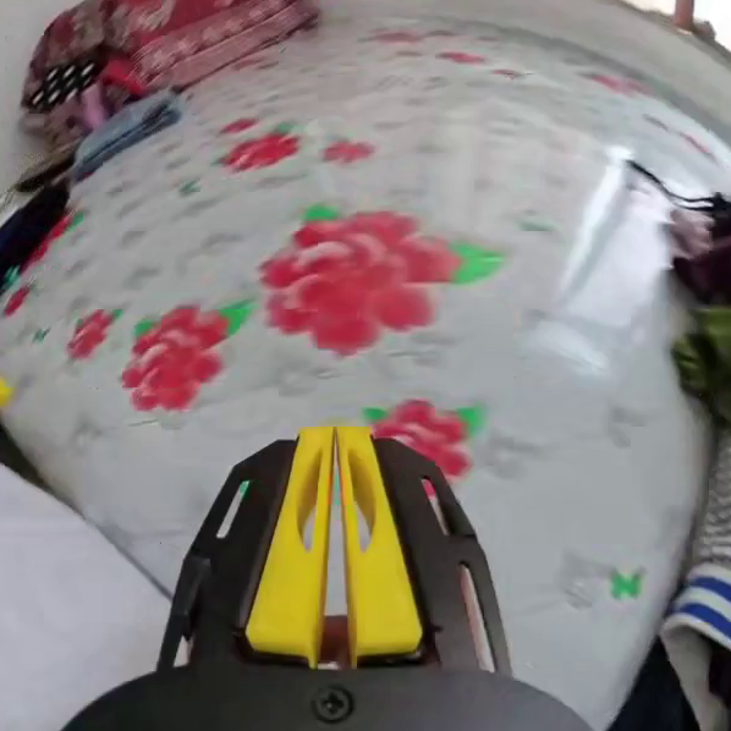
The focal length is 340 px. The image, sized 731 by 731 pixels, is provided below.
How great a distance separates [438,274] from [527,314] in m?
0.116

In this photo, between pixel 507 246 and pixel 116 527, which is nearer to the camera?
pixel 116 527

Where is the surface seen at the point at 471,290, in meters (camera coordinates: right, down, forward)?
(0.126, -0.092, 0.405)

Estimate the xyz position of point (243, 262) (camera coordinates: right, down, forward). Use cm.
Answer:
(-16.7, -15.2, 46.4)

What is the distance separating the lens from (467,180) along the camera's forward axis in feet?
1.742

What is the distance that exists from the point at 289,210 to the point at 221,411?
344 millimetres

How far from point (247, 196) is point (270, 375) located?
0.387m

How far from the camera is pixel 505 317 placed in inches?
15.15

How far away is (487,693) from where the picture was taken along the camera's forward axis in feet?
0.120

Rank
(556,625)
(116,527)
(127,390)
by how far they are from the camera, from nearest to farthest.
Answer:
(556,625) < (116,527) < (127,390)

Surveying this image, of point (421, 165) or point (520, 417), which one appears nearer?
point (520, 417)

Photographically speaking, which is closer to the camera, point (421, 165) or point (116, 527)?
point (116, 527)

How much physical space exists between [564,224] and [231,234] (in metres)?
0.508

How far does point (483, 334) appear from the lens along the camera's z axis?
37.4 cm

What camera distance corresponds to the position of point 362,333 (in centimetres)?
38.2

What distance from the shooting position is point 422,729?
31 millimetres

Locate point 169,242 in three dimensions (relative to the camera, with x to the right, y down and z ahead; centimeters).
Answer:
(-32.8, -22.8, 52.5)

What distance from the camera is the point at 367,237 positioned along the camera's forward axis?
464mm

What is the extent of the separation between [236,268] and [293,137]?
41.9 centimetres

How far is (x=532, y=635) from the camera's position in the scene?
22.4 centimetres

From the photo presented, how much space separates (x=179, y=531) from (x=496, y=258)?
492 mm

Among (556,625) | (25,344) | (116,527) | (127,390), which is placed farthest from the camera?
(25,344)

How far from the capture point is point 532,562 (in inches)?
10.15
